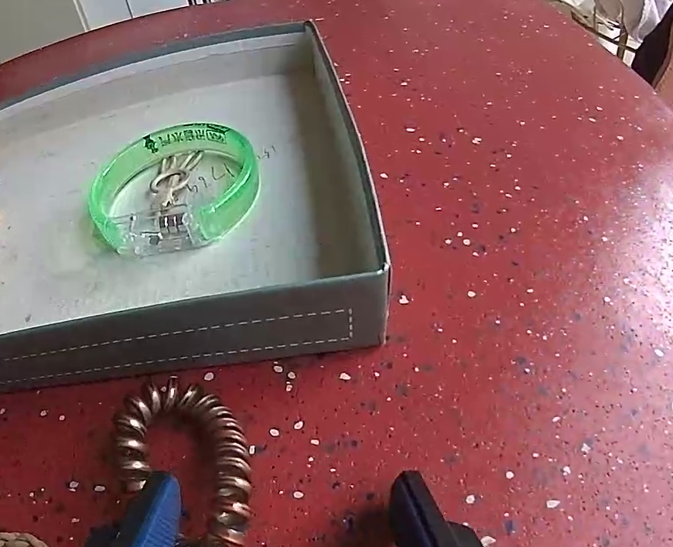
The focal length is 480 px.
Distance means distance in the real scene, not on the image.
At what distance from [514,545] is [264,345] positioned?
3.75 inches

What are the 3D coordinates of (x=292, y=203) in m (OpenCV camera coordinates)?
(-0.017, -0.029, 0.195)

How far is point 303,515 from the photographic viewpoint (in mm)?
119

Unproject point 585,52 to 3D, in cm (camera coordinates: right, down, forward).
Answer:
(20.5, -19.0, 32.2)

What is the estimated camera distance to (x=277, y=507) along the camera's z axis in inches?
4.73

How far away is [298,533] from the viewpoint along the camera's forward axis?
0.115 m

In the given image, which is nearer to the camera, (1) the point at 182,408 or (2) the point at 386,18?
(1) the point at 182,408

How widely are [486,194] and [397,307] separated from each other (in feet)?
0.249

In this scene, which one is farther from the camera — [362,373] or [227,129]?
[227,129]

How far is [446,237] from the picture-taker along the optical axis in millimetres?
185

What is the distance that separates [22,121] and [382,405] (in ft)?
0.974

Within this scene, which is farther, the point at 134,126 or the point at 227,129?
the point at 134,126

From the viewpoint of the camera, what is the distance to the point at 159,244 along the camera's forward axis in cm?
17.9

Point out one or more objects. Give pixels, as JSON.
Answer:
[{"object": "brown spiral hair tie", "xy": [186, 471]}, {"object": "green translucent bangle", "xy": [176, 193]}]

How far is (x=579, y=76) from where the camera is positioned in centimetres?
28.9

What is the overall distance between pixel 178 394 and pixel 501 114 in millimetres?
221

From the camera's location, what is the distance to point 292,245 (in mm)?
180

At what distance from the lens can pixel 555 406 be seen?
13.6 cm
